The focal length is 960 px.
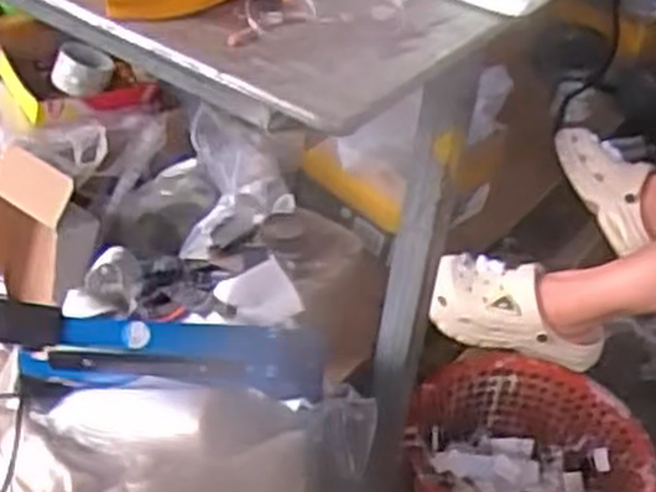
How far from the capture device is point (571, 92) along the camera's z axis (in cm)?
182.1

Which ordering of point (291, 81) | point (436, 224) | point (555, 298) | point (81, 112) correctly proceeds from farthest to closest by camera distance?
1. point (81, 112)
2. point (555, 298)
3. point (436, 224)
4. point (291, 81)

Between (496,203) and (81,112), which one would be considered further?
(496,203)

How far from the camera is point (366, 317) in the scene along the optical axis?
1.307m

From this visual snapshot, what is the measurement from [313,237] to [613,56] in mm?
874

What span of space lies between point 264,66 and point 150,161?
0.800 metres

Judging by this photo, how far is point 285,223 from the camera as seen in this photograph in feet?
4.197

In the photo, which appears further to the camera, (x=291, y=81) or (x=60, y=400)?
(x=60, y=400)

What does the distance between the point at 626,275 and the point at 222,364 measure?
52.8cm

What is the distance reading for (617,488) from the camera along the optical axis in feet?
3.728

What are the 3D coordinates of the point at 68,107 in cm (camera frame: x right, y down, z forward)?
(-36.7, -19.6, 134.6)

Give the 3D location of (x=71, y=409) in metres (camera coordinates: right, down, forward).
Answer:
(-0.246, 0.156, 0.909)

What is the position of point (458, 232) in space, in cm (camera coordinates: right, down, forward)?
(21.0, -2.2, 156.1)

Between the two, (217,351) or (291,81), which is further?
(217,351)

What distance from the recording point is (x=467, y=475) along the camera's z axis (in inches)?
44.91

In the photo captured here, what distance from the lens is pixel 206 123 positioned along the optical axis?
1368 mm

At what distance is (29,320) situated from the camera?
845 mm

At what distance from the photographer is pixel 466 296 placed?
4.136ft

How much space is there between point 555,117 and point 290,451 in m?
1.104

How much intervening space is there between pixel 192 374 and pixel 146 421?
0.062 m

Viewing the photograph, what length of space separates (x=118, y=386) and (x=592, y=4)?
1.280m

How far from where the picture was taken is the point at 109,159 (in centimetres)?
136.7

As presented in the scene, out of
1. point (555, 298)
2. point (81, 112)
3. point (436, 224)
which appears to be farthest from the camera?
point (81, 112)
